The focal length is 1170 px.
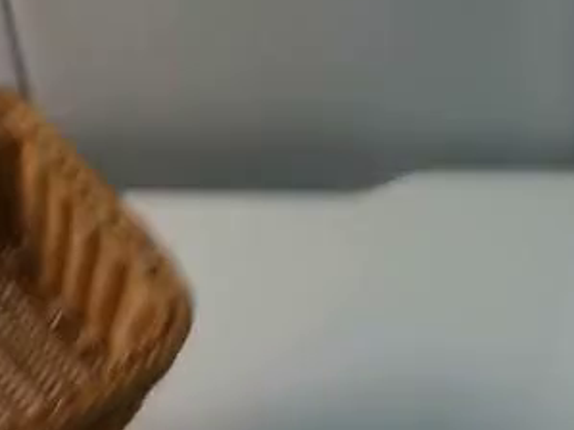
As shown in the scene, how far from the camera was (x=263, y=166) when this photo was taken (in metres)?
0.864

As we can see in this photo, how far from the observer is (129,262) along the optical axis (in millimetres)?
493

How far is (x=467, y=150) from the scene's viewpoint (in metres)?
0.837

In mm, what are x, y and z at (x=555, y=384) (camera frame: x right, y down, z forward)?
(150, 95, 641)

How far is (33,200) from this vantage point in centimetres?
55.1

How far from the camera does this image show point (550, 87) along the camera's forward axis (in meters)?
0.802

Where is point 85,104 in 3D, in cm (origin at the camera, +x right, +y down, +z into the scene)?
(-14.1, -7.6, 85.3)

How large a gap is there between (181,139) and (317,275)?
0.176m

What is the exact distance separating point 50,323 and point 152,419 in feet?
0.351

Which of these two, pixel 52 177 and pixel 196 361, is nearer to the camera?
pixel 52 177

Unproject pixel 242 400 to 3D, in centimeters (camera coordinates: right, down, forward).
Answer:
(-2.5, 10.3, 64.7)

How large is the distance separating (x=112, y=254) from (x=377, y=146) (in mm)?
374

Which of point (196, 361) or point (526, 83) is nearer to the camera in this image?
point (196, 361)

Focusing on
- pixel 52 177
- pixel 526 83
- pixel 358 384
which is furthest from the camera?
pixel 526 83

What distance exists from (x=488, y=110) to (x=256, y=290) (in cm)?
21.7

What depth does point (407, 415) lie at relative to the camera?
62.8 centimetres

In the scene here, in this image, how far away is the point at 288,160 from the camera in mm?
859

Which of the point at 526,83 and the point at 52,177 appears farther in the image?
the point at 526,83

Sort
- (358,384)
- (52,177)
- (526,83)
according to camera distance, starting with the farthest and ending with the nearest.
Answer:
(526,83)
(358,384)
(52,177)

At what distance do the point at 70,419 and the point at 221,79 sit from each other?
1.394 feet

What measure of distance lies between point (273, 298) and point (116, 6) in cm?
23.2

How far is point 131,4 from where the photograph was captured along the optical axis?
2.656ft

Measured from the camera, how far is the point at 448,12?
784mm
